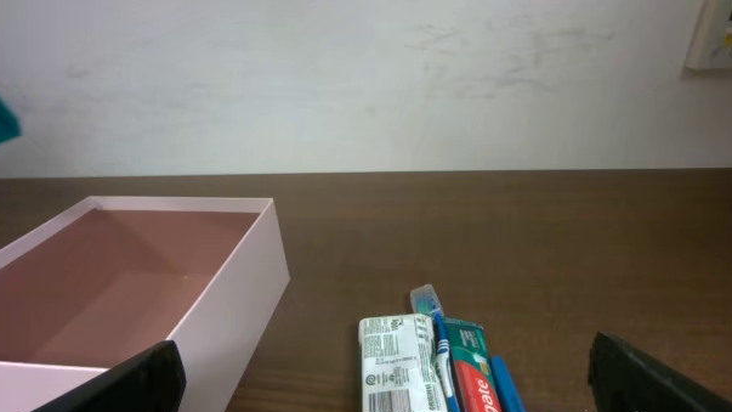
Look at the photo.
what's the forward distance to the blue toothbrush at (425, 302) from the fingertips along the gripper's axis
8.4in or so.
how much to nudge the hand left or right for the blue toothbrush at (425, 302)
1.8in to the right to line up with the blue toothbrush at (425, 302).
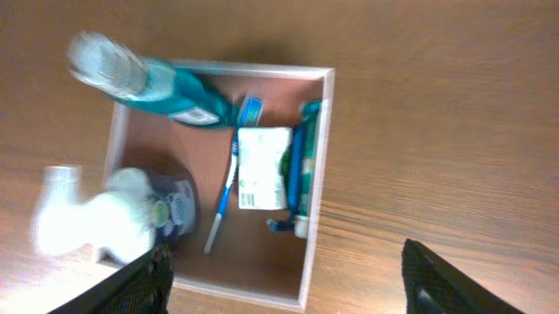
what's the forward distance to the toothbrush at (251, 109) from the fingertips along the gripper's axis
9.7in or so.
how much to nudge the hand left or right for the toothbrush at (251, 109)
1.2in to the left to line up with the toothbrush at (251, 109).
